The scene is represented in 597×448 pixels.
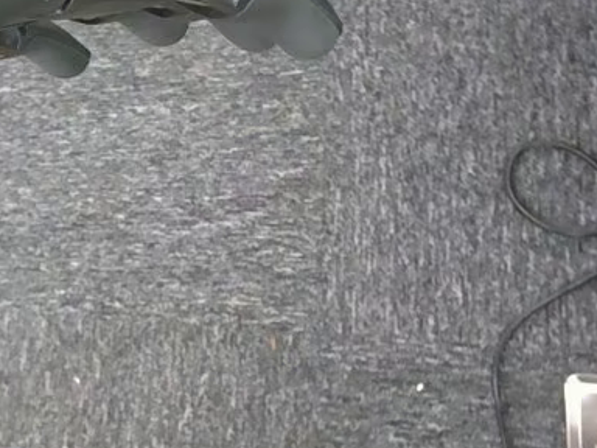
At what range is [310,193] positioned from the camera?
0.552 metres

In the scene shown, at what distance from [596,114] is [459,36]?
0.382 ft

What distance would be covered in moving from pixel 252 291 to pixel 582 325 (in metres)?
0.234

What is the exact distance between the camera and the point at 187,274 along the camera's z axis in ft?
1.815

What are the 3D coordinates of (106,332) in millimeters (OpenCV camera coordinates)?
(-165, 93, 561)

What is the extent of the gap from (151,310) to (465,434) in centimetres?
25.5

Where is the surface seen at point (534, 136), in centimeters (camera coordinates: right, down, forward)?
(17.3, -6.7, 54.1)

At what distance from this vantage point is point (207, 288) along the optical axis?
0.548 meters

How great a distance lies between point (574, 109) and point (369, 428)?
0.926 ft

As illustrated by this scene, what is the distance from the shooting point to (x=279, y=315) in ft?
1.757

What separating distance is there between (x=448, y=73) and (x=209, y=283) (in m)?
0.255

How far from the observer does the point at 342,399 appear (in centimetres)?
51.7

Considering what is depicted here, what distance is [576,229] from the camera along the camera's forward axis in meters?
0.522

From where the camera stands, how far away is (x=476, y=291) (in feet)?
1.712

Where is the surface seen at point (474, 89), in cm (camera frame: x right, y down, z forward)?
(13.5, -10.6, 55.5)

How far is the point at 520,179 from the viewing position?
1.757ft

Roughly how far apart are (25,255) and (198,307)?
7.05 inches

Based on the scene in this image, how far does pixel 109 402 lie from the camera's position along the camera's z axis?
0.552 metres
